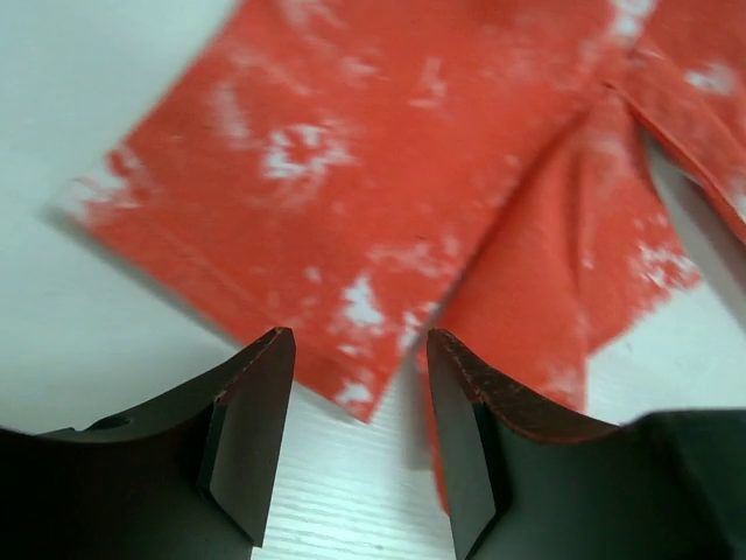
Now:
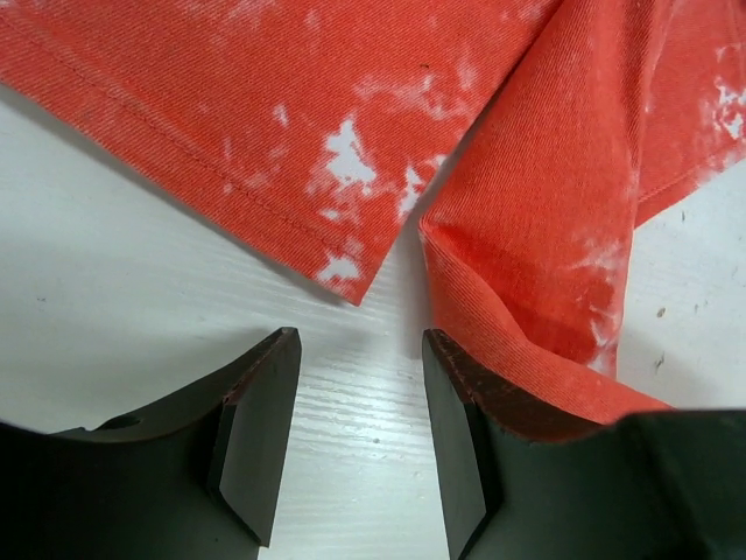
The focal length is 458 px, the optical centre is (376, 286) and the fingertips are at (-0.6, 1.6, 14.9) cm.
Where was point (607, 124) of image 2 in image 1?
[557, 281]
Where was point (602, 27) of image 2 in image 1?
[545, 213]
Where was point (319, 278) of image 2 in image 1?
[337, 400]
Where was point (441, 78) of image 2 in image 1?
[432, 247]
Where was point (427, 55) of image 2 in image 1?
[423, 230]
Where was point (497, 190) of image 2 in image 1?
[477, 331]
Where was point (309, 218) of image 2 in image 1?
[331, 352]
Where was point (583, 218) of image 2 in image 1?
[545, 352]
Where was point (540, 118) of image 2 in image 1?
[506, 276]
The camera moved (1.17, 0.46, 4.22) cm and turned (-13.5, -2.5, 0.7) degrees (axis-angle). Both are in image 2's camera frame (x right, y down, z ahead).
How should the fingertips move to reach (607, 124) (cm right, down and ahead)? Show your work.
Match in image 1: (557, 281)
Lens distortion: small
Without the rotation = (557, 281) rotated by (13.5, 2.5, -0.7) degrees = (586, 167)
Disparity in y = 167 − 124 = 43 px
Pixels from centre = 167 − 286 = -119 px
Depth = (focal length × move down − pixels from centre × move ahead) / disparity = (458 × 0.46 − (-119) × 4.22) / 43 = (210.68 − (-502.18)) / 43 = 712.86 / 43 = 16.6 cm
Right of the camera ≈ 8.5 cm
Down from the camera ≈ -6.0 cm
Offset = (right, down, depth) − fingertips = (8.5, -6.0, 16.6) − (-0.6, 1.6, 14.9) = (9.1, -7.6, 1.7) cm
Is that point where the fingertips would close? no
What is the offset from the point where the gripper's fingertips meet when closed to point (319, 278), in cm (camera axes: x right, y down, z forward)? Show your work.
Match in image 1: (337, 400)
Lens distortion: small
Without the rotation = (337, 400) rotated by (13.5, 2.5, -0.7) degrees = (359, 290)
Disparity in x = 359 − 319 = 40 px
Pixels from centre = 359 − 376 = -17 px
Depth = (focal length × move right − pixels from centre × move ahead) / disparity = (458 × 1.17 − (-17) × 4.22) / 40 = (535.86 − (-71.74)) / 40 = 607.6 / 40 = 15.2 cm
Right of the camera = (x − centre x) × depth / focal length = (319 − 376) × 15.2 / 458 = -1.9 cm
Down from the camera = (y − centre y) × depth / focal length = (278 − 286) × 15.2 / 458 = -0.3 cm
Offset = (right, down, depth) − fingertips = (-1.9, -0.3, 15.2) − (-0.6, 1.6, 14.9) = (-1.3, -1.9, 0.3) cm
Is that point where the fingertips would close? no
